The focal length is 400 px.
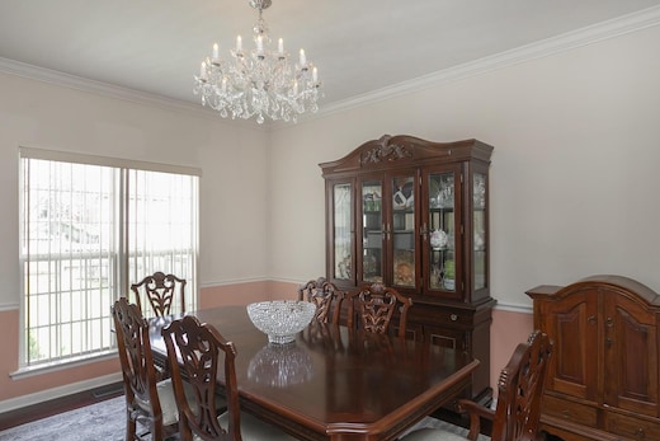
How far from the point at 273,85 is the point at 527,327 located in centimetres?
254

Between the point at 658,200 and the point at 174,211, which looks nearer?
the point at 658,200

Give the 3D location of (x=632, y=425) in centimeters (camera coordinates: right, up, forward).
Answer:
(172, -116, 226)

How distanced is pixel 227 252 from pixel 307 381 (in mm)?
3117

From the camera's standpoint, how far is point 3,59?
309 cm

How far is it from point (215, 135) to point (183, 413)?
11.1 ft

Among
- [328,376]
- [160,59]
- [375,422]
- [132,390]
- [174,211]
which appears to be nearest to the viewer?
[375,422]

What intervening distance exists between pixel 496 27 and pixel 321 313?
2306 mm

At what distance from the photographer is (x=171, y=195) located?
414 cm

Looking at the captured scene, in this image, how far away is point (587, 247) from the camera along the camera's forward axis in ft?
9.10

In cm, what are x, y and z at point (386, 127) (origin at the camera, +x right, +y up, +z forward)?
(55, 91, 393)

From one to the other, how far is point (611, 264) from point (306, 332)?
2.08m

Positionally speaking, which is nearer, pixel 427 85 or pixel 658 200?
pixel 658 200

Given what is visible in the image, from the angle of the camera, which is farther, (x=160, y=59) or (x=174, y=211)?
(x=174, y=211)

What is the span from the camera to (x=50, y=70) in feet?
10.9

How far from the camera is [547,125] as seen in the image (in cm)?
297

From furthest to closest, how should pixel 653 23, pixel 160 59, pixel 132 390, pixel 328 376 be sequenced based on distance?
1. pixel 160 59
2. pixel 653 23
3. pixel 132 390
4. pixel 328 376

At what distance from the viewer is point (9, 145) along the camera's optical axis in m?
3.16

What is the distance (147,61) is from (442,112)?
250 cm

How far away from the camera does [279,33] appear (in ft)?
9.12

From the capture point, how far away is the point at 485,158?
10.4 feet

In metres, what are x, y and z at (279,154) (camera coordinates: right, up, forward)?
(-0.62, 0.82, 4.93)

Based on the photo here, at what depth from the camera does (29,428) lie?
2801mm
